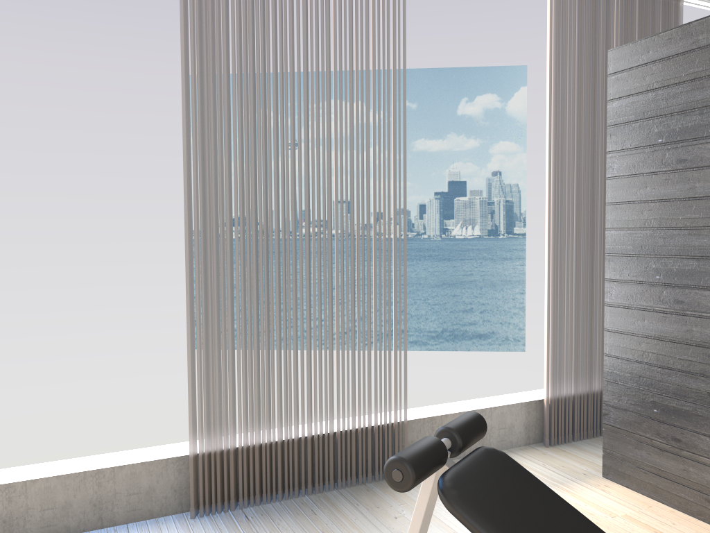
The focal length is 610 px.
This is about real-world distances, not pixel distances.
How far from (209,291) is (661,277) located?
2.04 m

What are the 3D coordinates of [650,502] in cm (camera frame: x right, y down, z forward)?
(136, 109, 284)

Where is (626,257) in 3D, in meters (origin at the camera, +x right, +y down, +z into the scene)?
(1.31, -0.04, 2.97)

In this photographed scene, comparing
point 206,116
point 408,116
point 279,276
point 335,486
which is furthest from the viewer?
point 408,116

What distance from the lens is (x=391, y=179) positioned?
3212cm

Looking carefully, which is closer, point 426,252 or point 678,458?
point 678,458

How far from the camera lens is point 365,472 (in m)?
3.07

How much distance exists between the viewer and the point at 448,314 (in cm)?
3225

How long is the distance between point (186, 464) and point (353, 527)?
799 mm

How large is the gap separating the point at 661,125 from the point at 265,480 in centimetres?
242

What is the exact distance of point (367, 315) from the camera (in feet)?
9.98

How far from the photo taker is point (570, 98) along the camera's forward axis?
3.54 meters

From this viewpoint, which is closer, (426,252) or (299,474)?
(299,474)

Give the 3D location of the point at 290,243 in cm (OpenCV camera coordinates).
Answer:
(-341, -120, 3274)

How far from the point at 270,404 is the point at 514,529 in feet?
5.59

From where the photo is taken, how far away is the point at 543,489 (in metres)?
1.54

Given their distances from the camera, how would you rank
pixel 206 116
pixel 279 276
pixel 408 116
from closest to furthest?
1. pixel 206 116
2. pixel 279 276
3. pixel 408 116

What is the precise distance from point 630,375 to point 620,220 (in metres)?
0.75

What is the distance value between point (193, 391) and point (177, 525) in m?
0.57

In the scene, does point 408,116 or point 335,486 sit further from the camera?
point 408,116

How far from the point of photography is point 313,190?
9.46 feet

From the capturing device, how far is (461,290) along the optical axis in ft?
105

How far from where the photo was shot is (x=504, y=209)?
31.8 m
